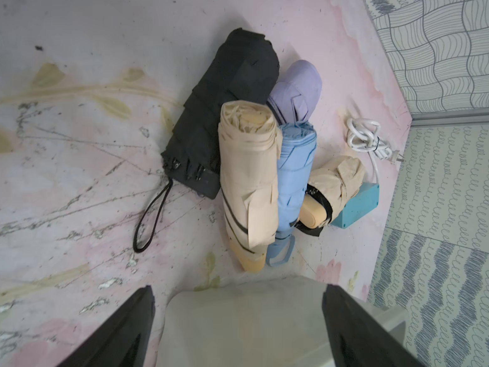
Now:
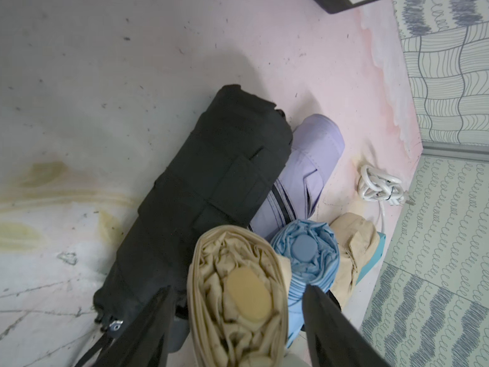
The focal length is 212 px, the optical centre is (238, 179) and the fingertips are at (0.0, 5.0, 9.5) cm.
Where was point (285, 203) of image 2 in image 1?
[279, 115]
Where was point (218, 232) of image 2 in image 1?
[234, 103]
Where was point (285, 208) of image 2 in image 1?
[279, 118]
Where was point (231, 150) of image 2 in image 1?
[238, 59]
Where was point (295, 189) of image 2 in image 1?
[285, 105]
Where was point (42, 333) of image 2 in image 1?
[131, 178]
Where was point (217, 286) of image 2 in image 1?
[236, 118]
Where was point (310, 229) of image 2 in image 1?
[296, 124]
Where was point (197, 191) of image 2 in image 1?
[219, 85]
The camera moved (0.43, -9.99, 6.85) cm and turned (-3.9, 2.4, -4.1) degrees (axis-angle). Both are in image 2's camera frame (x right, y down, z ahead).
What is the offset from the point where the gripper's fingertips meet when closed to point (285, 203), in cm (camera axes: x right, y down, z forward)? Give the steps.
In image 1: (279, 115)
Lens distortion: small, but non-square pixels can throw off triangulation
Depth by eye ≈ 17.2 cm
Right of the camera = (x - centre x) * depth / focal length = (285 - 238) * 17.2 / 212 = 3.8 cm
Down from the camera = (y - centre y) * depth / focal length = (203 - 179) * 17.2 / 212 = 1.9 cm
Offset = (right, down, depth) - fingertips = (3.8, 1.9, 17.2) - (0.0, 5.0, 9.5) = (3.8, -3.1, 7.7) cm
Would closing now pinch that exact spot? no
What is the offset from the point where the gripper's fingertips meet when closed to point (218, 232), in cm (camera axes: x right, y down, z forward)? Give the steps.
In image 1: (234, 103)
Lens distortion: small
Corrected for the turn = (234, 103) rotated by (3.9, -2.4, 4.1) degrees = (231, 86)
Parallax in y = 86 - 232 = -146 px
Pixels from centre = 86 - 179 = -93 px
Depth = (focal length * move down - pixels from centre * move ahead) / parallax = (212 * (-9.99) - (-93) * 6.85) / (-146) = (-2117.88 - (-637.05)) / (-146) = -1480.83 / (-146) = 10.1 cm
Right of the camera = (x - centre x) * depth / focal length = (218 - 238) * 10.1 / 212 = -1.0 cm
Down from the camera = (y - centre y) * depth / focal length = (232 - 179) * 10.1 / 212 = 2.5 cm
Offset = (right, down, depth) - fingertips = (-1.0, 2.5, 10.1) - (0.0, 5.0, 9.5) = (-1.0, -2.5, 0.6) cm
Would closing now pinch that exact spot? no
